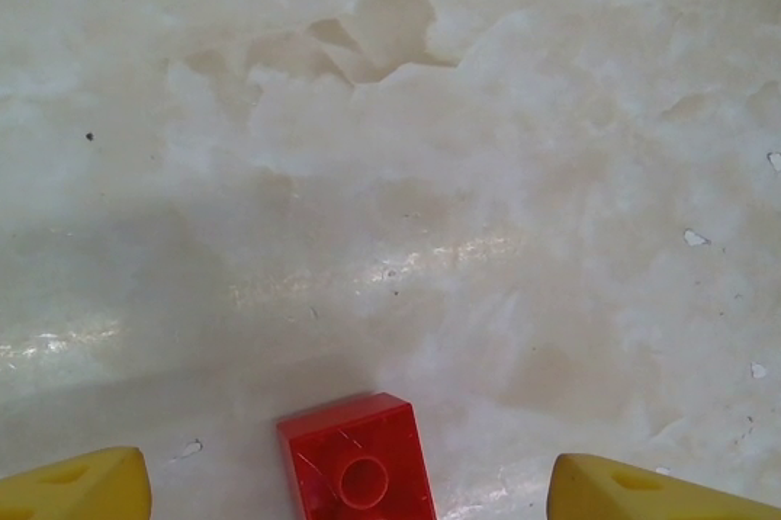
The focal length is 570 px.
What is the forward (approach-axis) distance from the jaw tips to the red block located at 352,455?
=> 0.034 metres.
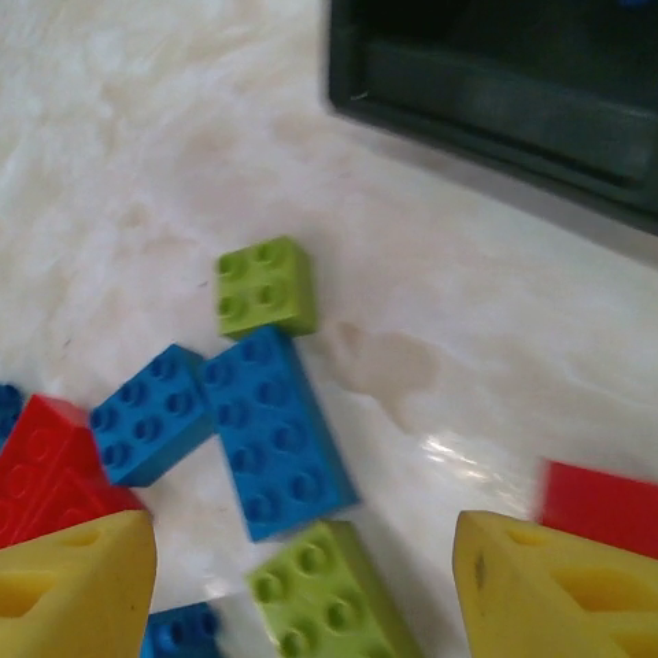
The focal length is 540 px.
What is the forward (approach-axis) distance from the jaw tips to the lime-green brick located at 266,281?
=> 0.110 metres.
